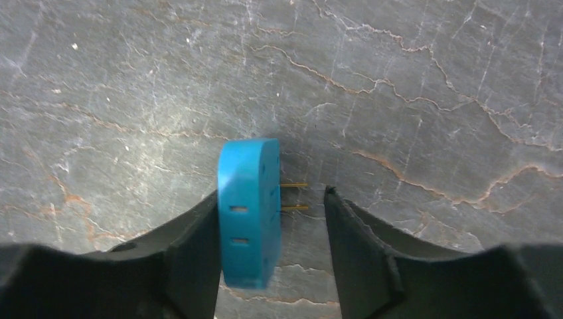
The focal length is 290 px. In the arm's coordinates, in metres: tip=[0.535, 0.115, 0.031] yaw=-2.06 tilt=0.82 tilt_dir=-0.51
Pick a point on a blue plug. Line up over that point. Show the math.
Blue plug: pixel (249, 204)
Where the gripper would land: (277, 192)
Gap right in the image: about -0.012 m
Gap up in the image: about 0.003 m
Image right, in the arm's axes = (cos(yaw), sin(yaw)) = (cos(-2.06), sin(-2.06)) = (-0.470, -0.883)
Image up, in the arm's axes = (-sin(yaw), cos(yaw)) = (0.883, -0.470)
Move = gap right * image right + gap up * image up = -0.012 * (-0.470, -0.883) + 0.003 * (0.883, -0.470) = (0.008, 0.009) m
Target = tip + move = (0.535, 0.115) + (0.008, 0.009) = (0.543, 0.124) m
Distance to move = sqrt(0.008^2 + 0.009^2) = 0.012 m
Lined up already (within 0.02 m)? 0.012 < 0.02, so yes
